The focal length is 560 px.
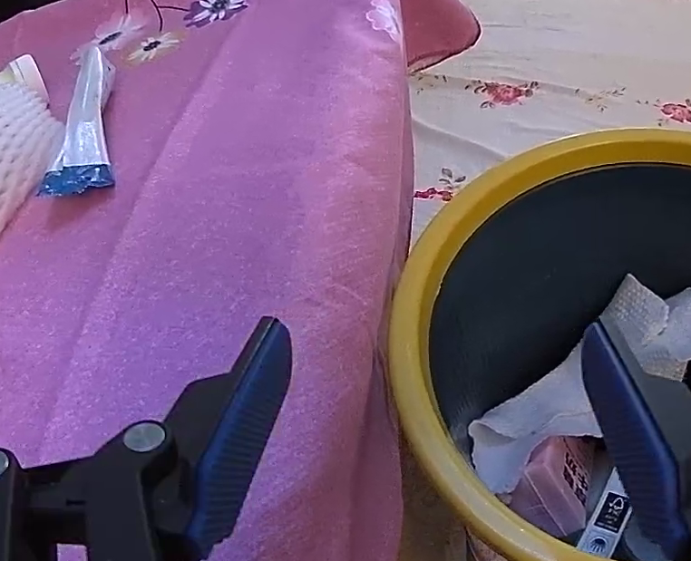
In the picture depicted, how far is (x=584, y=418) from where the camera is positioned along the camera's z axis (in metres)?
0.290

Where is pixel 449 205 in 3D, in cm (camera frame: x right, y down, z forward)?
(4.8, -3.5, 25.6)

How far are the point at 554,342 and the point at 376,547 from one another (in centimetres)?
20.0

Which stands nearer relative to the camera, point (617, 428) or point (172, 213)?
point (617, 428)

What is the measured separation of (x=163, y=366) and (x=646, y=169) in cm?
24.8

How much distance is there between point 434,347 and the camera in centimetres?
23.6

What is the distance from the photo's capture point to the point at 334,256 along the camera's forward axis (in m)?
0.198

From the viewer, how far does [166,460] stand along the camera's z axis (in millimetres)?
80

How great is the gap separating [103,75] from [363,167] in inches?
6.94

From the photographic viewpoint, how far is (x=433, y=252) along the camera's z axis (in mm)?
240

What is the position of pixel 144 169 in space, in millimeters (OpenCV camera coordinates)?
(-98, -50, 254)

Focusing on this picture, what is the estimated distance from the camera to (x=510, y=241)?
0.276 meters

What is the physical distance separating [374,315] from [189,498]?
139mm

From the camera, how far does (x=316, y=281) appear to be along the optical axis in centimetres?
18.9

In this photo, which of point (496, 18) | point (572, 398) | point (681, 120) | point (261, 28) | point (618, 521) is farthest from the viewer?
point (496, 18)

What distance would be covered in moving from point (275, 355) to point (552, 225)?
212mm

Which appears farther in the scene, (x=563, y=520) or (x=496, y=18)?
(x=496, y=18)

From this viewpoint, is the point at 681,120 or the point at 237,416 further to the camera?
the point at 681,120

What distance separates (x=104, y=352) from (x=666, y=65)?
132.7cm

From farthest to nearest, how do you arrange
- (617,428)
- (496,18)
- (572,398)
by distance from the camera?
(496,18) > (572,398) > (617,428)

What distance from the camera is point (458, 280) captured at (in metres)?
0.257

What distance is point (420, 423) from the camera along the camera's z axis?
0.627ft

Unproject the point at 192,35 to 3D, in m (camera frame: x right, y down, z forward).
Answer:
(-0.112, -0.165, 0.354)
